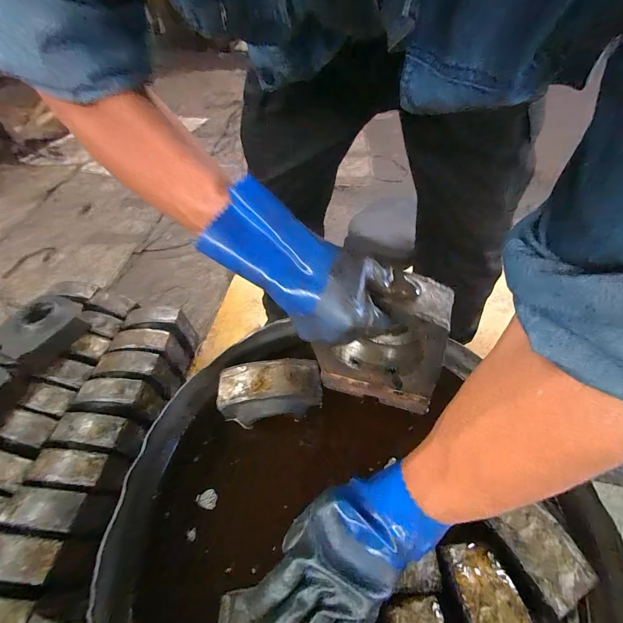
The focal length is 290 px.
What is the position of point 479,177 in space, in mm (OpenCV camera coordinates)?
(293, -233, 506)

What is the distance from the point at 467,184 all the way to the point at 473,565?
0.548m

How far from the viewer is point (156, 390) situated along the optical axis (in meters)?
0.790

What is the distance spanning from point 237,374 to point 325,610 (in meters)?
0.291

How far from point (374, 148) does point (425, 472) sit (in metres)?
1.853

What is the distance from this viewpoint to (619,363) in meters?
0.112

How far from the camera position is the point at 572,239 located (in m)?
0.134

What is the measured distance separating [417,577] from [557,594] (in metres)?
0.135

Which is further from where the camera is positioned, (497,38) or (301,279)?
(301,279)

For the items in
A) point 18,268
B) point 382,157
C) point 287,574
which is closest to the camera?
point 287,574

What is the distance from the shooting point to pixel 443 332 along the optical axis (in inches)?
11.20

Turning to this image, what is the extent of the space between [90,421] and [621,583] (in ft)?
2.989

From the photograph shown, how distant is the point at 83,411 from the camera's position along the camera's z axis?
702 mm

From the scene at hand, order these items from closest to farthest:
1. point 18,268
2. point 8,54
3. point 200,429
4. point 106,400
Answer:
point 8,54
point 200,429
point 106,400
point 18,268

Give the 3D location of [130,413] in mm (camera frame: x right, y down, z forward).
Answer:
(-434, 243, 713)

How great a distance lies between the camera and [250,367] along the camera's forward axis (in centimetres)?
46.6

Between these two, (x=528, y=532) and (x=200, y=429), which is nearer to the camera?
(x=528, y=532)

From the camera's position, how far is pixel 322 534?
0.988 ft

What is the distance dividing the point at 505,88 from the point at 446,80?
0.041m

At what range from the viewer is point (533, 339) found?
0.452 ft

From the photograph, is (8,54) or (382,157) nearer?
(8,54)

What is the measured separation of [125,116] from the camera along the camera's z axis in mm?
235

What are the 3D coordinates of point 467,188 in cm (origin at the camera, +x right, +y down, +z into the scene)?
(27.9, -21.9, 52.0)
